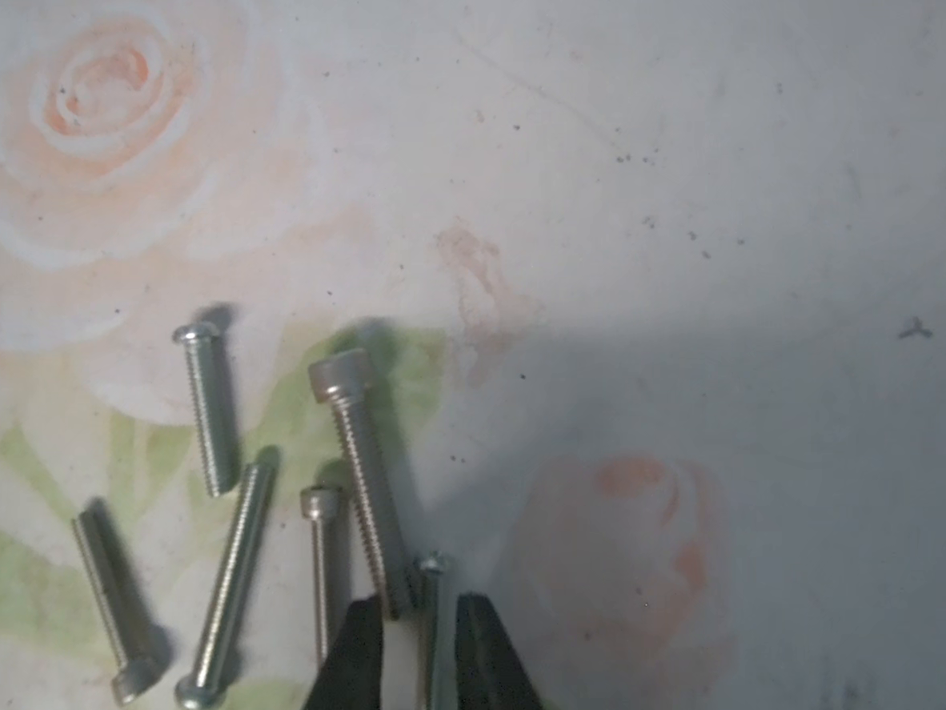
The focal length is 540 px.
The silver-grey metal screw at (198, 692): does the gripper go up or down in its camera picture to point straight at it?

down

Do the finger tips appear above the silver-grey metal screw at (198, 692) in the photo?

yes

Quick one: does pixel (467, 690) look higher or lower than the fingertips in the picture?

lower

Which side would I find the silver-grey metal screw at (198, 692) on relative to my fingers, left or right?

left

